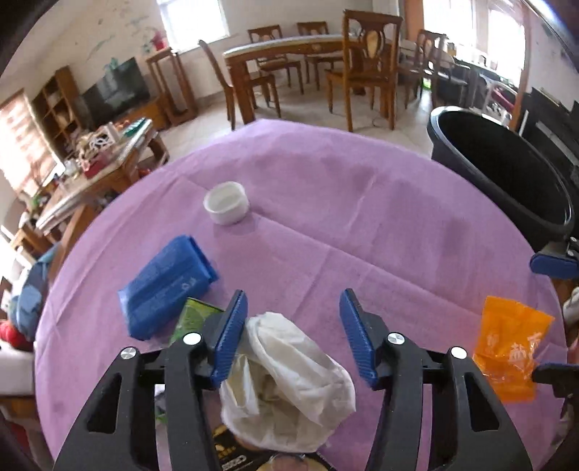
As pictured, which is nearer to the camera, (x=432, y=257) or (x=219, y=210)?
(x=432, y=257)

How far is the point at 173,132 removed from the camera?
7.217ft

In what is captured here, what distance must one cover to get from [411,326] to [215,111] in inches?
114.24

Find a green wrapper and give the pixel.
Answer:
(195, 319)

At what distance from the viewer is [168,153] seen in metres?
1.875

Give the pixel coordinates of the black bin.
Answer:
[507, 174]

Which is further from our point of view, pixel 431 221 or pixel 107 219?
pixel 107 219

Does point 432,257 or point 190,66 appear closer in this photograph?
point 432,257

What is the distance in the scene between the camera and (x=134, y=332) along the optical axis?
13.9 centimetres

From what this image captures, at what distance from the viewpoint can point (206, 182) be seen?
0.252m

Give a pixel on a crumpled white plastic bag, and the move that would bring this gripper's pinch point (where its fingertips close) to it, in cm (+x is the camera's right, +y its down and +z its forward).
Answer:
(289, 377), offset (0.0, 2.4, -4.6)

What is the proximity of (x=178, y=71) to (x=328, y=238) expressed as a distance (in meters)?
3.076

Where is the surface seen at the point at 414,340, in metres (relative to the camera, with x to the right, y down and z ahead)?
(0.086, 0.067, 0.126)

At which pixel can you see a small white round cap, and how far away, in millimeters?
(226, 202), 219 millimeters

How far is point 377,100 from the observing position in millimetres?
1801

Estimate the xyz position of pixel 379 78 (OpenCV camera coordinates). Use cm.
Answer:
(67.7, -123.7, 124.7)

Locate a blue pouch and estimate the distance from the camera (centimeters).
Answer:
[167, 275], 15.9 centimeters

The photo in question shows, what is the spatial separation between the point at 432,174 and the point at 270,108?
2.303 meters

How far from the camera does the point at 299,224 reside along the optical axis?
197mm

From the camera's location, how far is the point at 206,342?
7.4cm

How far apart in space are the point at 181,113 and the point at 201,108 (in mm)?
294

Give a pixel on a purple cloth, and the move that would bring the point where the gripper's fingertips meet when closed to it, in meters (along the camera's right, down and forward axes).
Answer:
(362, 217), offset (0.064, -0.058, 0.060)

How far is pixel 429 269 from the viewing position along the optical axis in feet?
0.499
